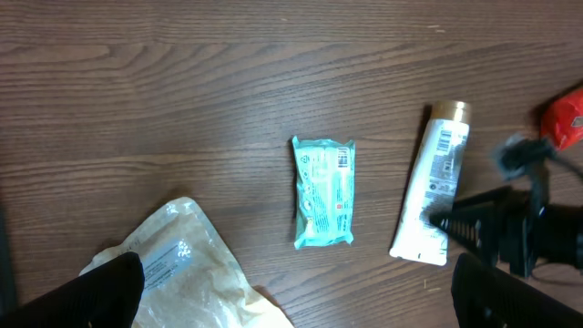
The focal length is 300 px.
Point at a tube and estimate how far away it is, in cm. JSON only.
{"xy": [420, 242], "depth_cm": 38.1}
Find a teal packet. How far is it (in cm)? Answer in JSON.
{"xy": [324, 158], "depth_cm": 34.8}
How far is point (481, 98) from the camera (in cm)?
42.0
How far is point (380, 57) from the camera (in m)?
0.39
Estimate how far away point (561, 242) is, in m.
0.27
